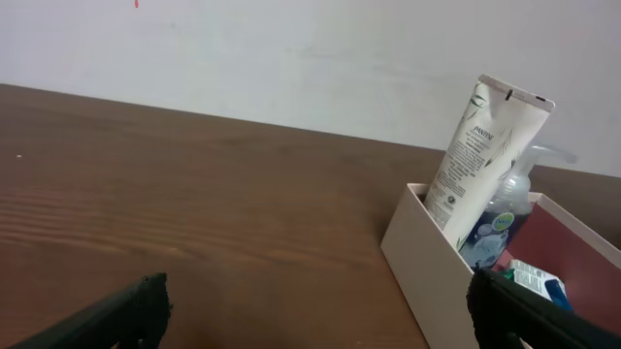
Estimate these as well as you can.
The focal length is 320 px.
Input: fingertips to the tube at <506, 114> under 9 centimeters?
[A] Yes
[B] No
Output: B
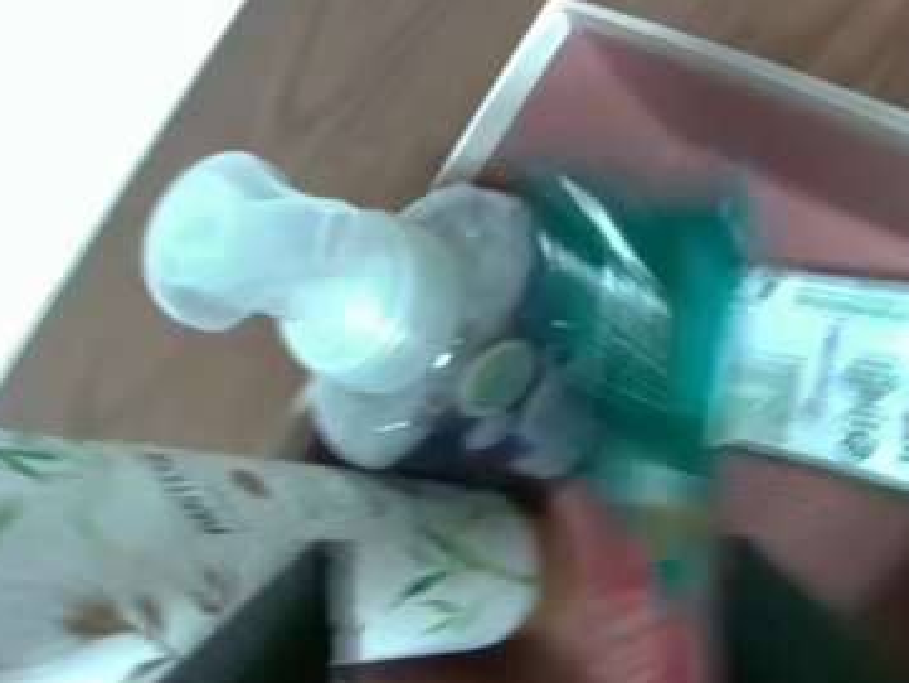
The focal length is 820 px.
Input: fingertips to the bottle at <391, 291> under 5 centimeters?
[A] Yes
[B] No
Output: B
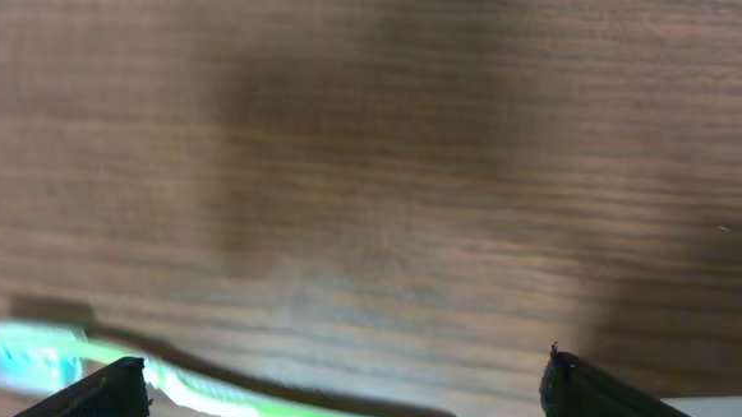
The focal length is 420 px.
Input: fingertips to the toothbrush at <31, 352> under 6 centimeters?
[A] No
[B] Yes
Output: A
